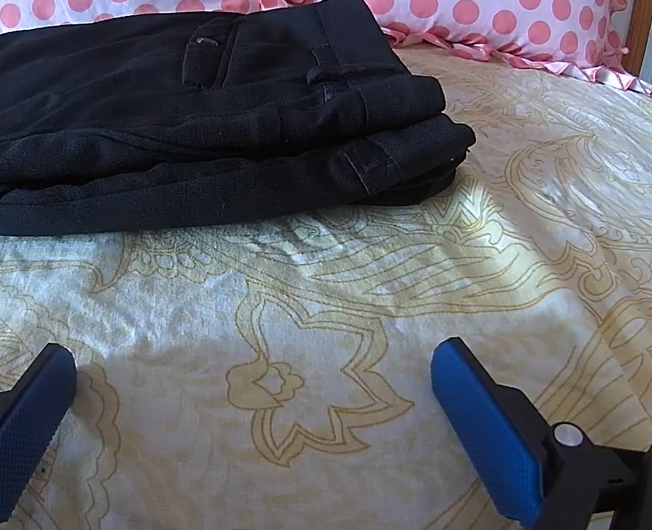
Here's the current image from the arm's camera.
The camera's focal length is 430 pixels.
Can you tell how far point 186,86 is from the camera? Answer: 7.7 inches.
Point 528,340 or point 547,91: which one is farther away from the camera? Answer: Point 547,91.
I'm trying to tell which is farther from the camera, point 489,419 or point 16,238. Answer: Point 16,238.
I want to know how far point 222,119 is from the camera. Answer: 5.7 inches.
